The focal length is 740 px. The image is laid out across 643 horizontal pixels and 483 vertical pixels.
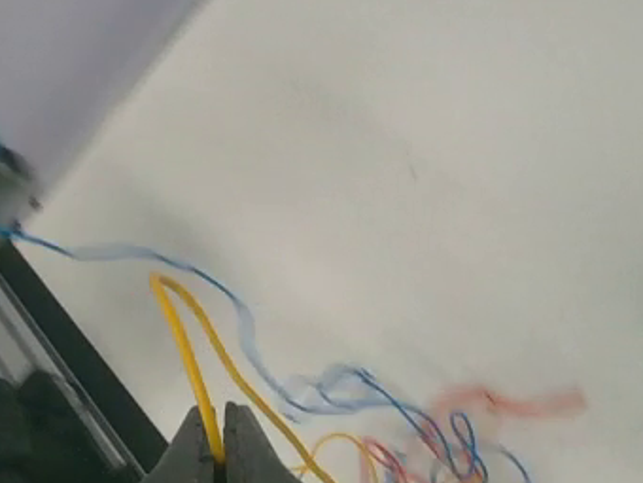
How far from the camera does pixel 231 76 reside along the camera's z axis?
0.660 metres

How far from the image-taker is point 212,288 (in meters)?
0.583

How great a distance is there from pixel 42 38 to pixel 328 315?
0.390m

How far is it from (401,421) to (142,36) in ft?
1.561

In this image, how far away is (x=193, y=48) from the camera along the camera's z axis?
692mm

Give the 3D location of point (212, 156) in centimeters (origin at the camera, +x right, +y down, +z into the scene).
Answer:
(-9.3, -7.2, 63.4)

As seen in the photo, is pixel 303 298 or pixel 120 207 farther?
pixel 120 207

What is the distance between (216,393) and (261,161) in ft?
0.628

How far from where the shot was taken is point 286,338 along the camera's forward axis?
541 millimetres

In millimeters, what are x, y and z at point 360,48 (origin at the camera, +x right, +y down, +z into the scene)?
(29, -151, 613)

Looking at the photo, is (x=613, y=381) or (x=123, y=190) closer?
(x=613, y=381)

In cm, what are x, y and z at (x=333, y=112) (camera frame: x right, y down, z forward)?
(0.8, -9.9, 60.0)

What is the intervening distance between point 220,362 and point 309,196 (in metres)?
0.145

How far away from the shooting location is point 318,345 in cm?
52.8

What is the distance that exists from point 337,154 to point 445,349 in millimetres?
178

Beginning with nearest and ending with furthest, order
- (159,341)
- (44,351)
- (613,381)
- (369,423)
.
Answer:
(613,381)
(369,423)
(159,341)
(44,351)

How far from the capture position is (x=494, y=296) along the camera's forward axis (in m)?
0.493

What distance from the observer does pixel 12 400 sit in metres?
0.478

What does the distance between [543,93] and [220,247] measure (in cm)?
25.9

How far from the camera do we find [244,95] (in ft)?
2.118

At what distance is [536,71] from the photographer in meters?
0.543

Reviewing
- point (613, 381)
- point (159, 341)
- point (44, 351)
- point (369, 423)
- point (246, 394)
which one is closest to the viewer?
point (613, 381)
